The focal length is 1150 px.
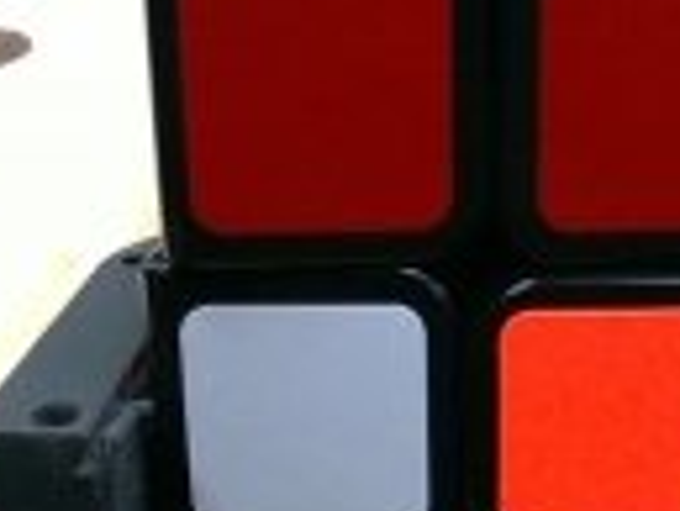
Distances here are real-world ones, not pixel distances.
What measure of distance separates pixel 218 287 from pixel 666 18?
0.035 metres

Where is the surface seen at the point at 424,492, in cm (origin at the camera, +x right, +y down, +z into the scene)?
(0.6, 1.7, 8.1)

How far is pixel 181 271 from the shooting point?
0.264 ft

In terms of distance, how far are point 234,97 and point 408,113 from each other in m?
0.011

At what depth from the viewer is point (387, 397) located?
3.12 inches

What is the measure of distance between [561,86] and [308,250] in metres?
0.020

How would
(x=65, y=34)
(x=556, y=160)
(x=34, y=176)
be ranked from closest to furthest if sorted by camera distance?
(x=556, y=160)
(x=34, y=176)
(x=65, y=34)

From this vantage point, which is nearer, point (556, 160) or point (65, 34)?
point (556, 160)

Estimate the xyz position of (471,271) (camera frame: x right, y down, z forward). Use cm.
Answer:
(0.9, 0.1, 7.9)

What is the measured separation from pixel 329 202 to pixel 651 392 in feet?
0.084

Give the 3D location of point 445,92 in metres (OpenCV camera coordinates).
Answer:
(0.007, -0.011, 0.074)

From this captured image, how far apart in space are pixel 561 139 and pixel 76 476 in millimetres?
38

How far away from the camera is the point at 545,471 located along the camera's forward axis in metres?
0.079

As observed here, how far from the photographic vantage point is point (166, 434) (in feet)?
0.272

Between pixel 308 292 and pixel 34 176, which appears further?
pixel 34 176

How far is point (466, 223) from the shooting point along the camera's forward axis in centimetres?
7.7

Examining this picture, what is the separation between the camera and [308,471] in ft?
0.268

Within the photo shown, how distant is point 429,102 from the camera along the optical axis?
0.245 feet

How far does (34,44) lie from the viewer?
0.513 meters

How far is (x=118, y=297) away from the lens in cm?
9.6

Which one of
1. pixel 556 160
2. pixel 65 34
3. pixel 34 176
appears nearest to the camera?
pixel 556 160

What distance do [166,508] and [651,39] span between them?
47 mm

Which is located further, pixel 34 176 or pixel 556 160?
pixel 34 176
